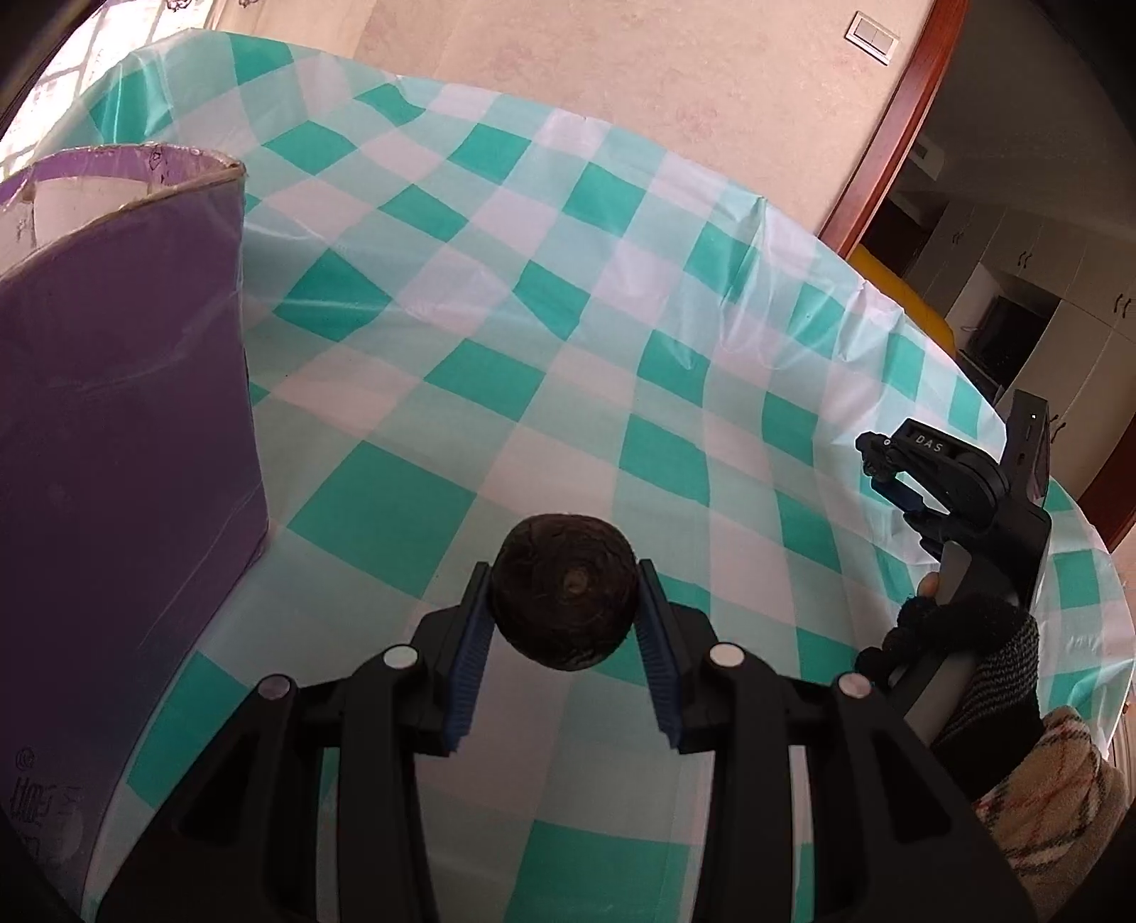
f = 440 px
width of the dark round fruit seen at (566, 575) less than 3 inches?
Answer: Yep.
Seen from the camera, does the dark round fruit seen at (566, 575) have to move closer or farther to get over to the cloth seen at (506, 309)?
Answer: Farther.
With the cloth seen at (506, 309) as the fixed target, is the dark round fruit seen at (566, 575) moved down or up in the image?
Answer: Up.
